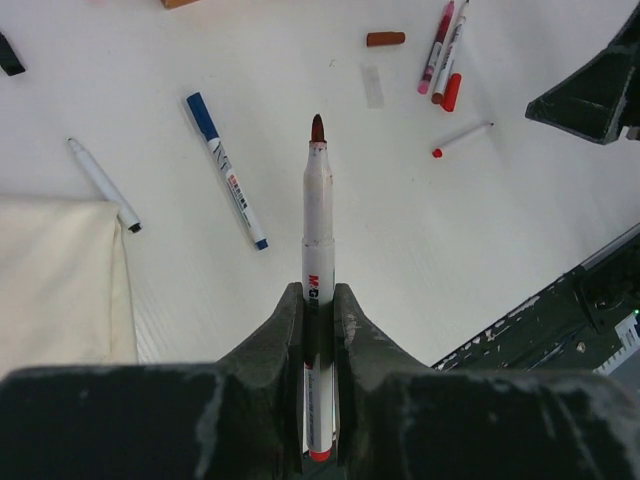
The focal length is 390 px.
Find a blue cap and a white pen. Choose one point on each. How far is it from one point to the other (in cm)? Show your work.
Blue cap: pixel (196, 104), depth ≈ 31.5 cm
White pen: pixel (85, 159), depth ≈ 29.0 cm
Offset in the image plane ≈ 9.0 cm
Depth offset = 31.5 − 29.0 = 2.5 cm
Straight-line distance = √(offset in the image plane² + depth offset²) = √(9.0² + 2.5²) = 9.3 cm
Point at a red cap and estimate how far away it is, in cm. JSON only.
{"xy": [447, 104], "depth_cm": 40.1}
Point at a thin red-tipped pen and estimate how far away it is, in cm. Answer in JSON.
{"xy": [321, 132], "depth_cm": 10.1}
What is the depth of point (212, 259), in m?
0.319
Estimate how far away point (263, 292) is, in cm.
33.0
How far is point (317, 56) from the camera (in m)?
0.366
